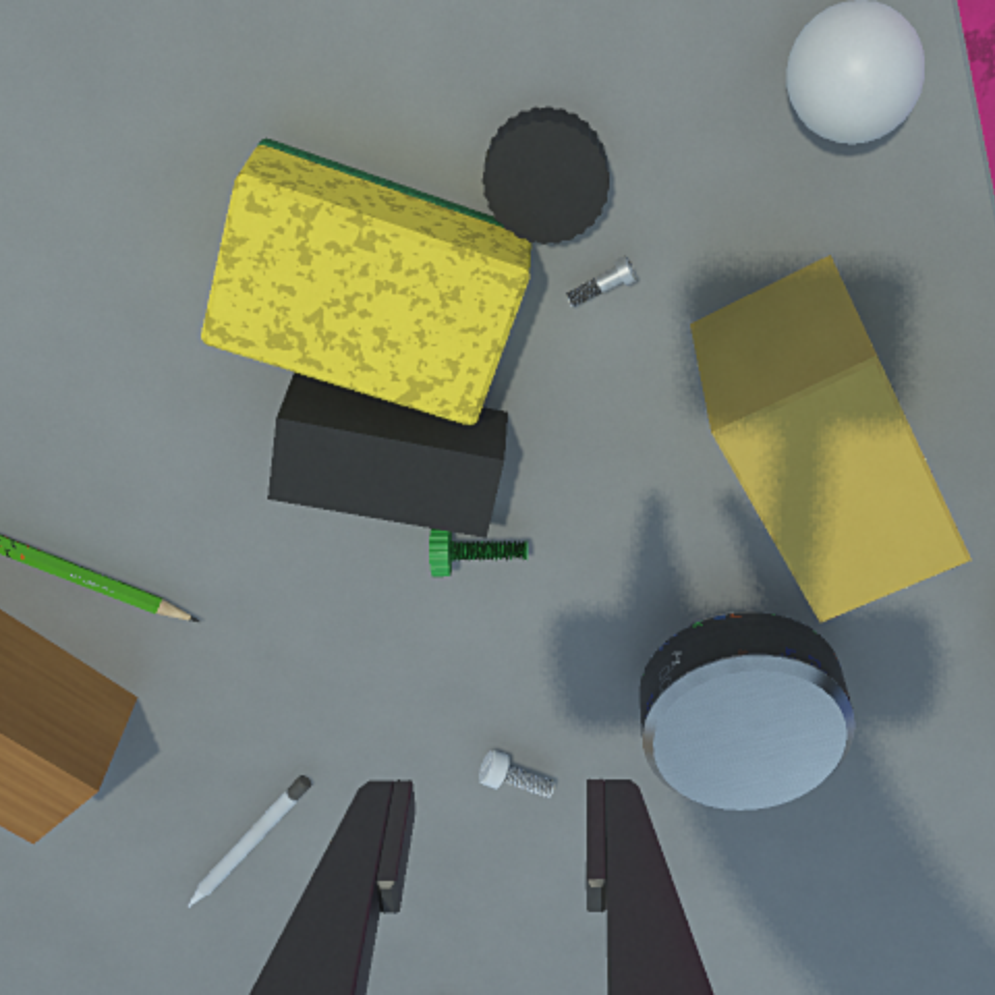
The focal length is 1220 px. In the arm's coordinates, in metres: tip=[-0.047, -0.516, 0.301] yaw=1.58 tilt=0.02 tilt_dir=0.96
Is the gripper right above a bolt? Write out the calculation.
Bolt: at (604, 282)
Where the gripper would land: (541, 69)
Error right in the picture ≈ 0.019 m
Error up in the picture ≈ -0.066 m
Picture right, in the arm's axes = (cos(yaw), sin(yaw)) = (cos(1.58), sin(1.58)) = (-0.009, 1.000)
Picture up, in the arm's axes = (-sin(yaw), cos(yaw)) = (-1.000, -0.009)
Move = error right * picture right + error up * picture up = 0.019 * (-0.009, 1.000) + (-0.066) * (-1.000, -0.009) = (0.066, 0.020) m
Target = tip + move = (-0.047, -0.516) + (0.066, 0.020) = (0.019, -0.496) m
Distance to move = sqrt(0.066^2 + 0.020^2) = 0.069 m
Lined up (within 0.02 m)? 0.069 >= 0.02, so no
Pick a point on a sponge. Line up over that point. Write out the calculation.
Sponge: at (363, 282)
Where the gripper would land: (541, 69)
Error right in the picture ≈ -0.054 m
Error up in the picture ≈ -0.054 m
Picture right, in the arm's axes = (cos(yaw), sin(yaw)) = (cos(1.58), sin(1.58)) = (-0.009, 1.000)
Picture up, in the arm's axes = (-sin(yaw), cos(yaw)) = (-1.000, -0.009)
Move = error right * picture right + error up * picture up = -0.054 * (-0.009, 1.000) + (-0.054) * (-1.000, -0.009) = (0.054, -0.054) m
Target = tip + move = (-0.047, -0.516) + (0.054, -0.054) = (0.007, -0.570) m
Distance to move = sqrt(0.054^2 + (-0.054)^2) = 0.076 m
Lined up before moving (within 0.02 m)? 0.076 >= 0.02, so no
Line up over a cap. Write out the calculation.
Cap: at (546, 175)
Where the gripper would land: (541, 69)
Error right in the picture ≈ 0.001 m
Error up in the picture ≈ -0.028 m
Picture right, in the arm's axes = (cos(yaw), sin(yaw)) = (cos(1.58), sin(1.58)) = (-0.009, 1.000)
Picture up, in the arm's axes = (-sin(yaw), cos(yaw)) = (-1.000, -0.009)
Move = error right * picture right + error up * picture up = 0.001 * (-0.009, 1.000) + (-0.028) * (-1.000, -0.009) = (0.028, 0.001) m
Target = tip + move = (-0.047, -0.516) + (0.028, 0.001) = (-0.019, -0.515) m
Distance to move = sqrt(0.028^2 + 0.001^2) = 0.028 m
Lined up before moving (within 0.02 m)? 0.028 >= 0.02, so no
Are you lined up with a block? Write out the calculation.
Block: at (823, 442)
Where the gripper would land: (541, 69)
Error right in the picture ≈ 0.082 m
Error up in the picture ≈ -0.088 m
Picture right, in the arm's axes = (cos(yaw), sin(yaw)) = (cos(1.58), sin(1.58)) = (-0.009, 1.000)
Picture up, in the arm's axes = (-sin(yaw), cos(yaw)) = (-1.000, -0.009)
Move = error right * picture right + error up * picture up = 0.082 * (-0.009, 1.000) + (-0.088) * (-1.000, -0.009) = (0.087, 0.083) m
Target = tip + move = (-0.047, -0.516) + (0.087, 0.083) = (0.040, -0.433) m
Distance to move = sqrt(0.087^2 + 0.083^2) = 0.120 m
Lined up (within 0.02 m)? 0.120 >= 0.02, so no
